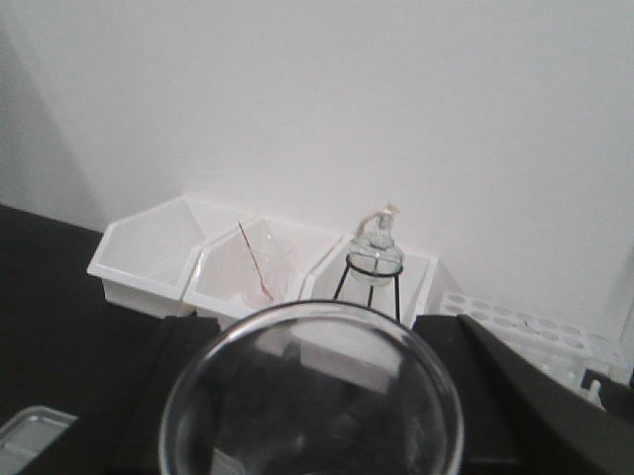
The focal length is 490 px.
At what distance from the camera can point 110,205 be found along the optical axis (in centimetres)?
97.5

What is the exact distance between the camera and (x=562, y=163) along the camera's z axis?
0.689 metres

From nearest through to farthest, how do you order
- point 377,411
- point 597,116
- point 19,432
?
1. point 377,411
2. point 19,432
3. point 597,116

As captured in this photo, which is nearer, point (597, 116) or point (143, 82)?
point (597, 116)

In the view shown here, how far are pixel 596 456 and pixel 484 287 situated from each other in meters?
0.747

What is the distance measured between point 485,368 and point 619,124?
68.8 centimetres

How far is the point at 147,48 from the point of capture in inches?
33.70

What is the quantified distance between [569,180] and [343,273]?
343mm

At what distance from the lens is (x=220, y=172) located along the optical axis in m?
0.874

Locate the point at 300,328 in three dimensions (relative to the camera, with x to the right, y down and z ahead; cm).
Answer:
(-0.3, 2.2, 10.2)

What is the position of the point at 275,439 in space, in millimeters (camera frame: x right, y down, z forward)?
(-8, 44, 98)

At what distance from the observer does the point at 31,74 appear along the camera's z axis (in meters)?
0.953

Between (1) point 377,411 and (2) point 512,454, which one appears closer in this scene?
(2) point 512,454

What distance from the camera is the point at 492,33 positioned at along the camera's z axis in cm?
67.4

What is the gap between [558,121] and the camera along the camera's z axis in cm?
67.7

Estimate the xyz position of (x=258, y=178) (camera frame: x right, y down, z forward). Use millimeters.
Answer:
(-101, -76, 853)

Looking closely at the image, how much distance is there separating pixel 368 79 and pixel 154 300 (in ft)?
1.498

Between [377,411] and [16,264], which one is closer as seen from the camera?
[377,411]

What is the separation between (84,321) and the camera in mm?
694

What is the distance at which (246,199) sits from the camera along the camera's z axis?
2.859 feet

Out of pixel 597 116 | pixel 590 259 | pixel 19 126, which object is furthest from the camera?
pixel 19 126

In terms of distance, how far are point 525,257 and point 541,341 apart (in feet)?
0.528

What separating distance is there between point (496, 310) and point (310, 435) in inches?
24.88
